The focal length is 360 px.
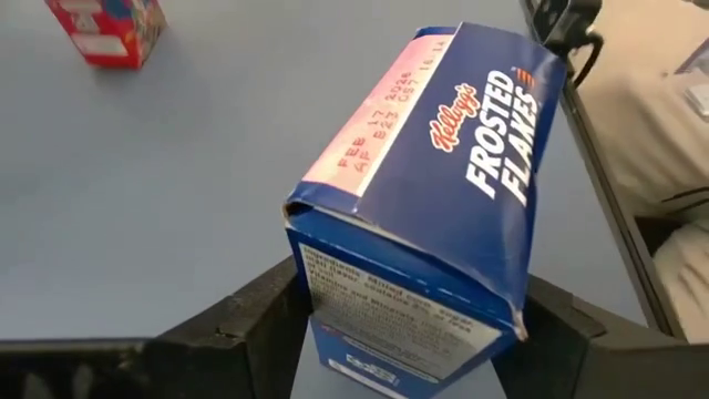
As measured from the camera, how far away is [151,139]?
25.9 centimetres

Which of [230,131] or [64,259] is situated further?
[230,131]

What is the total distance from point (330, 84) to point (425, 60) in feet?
0.70

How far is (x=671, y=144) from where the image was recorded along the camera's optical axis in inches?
18.96

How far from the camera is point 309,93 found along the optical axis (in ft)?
0.95

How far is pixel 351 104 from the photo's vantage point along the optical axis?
0.929 feet

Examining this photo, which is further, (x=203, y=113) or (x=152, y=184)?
(x=203, y=113)

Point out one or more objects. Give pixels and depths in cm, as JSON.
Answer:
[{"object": "blue box", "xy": [432, 188], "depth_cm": 7.0}]

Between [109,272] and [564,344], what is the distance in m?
0.23

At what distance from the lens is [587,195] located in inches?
9.68

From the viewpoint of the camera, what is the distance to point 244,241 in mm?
219

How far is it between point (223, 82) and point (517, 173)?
27.5 centimetres

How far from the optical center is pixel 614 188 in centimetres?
24.9

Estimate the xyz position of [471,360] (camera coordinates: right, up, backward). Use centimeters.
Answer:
(2.5, -3.5, -8.0)

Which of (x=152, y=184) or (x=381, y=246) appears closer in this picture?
(x=381, y=246)

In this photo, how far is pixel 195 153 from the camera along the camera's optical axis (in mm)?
253

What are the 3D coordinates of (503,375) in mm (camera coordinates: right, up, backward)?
(34, -40, -84)

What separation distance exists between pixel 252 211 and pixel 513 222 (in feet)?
0.62
